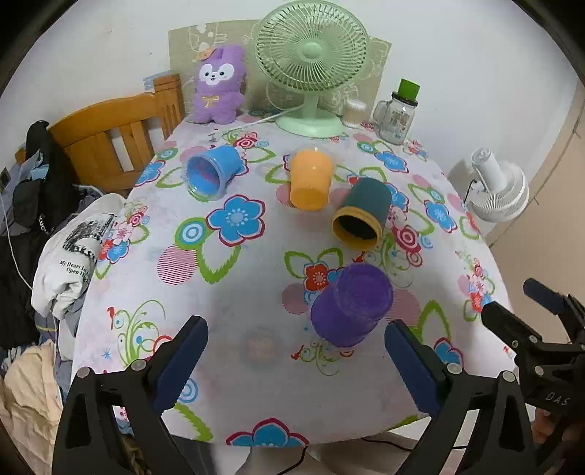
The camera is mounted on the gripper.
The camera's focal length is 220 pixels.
Q: Which direction, right or left in the image, do you nudge the green lid to move it farther from the purple plush toy?
A: right
Q: Would the green lid appear on the right or left if this photo were shown unmirrored?
A: right
Q: If a function returns true when its first argument is farther from the camera, does `check(the purple plush toy, the purple cup at pixel x=351, y=305)` return true?
A: yes
Q: A point further along the ray from the green desk fan past the purple plush toy lies on which side of the purple plush toy, left or right?
A: left
